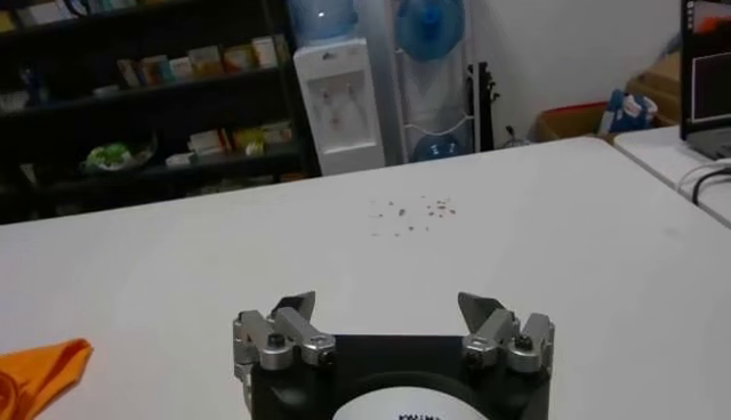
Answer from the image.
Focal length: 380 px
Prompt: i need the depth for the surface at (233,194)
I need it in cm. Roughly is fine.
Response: 67

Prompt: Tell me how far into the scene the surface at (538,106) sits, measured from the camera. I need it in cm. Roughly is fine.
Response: 196

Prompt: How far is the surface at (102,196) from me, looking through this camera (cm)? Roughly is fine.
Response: 215

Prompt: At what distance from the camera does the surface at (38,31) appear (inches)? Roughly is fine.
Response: 63

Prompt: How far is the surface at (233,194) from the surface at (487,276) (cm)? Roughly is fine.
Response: 47

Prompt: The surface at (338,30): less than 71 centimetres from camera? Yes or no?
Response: no

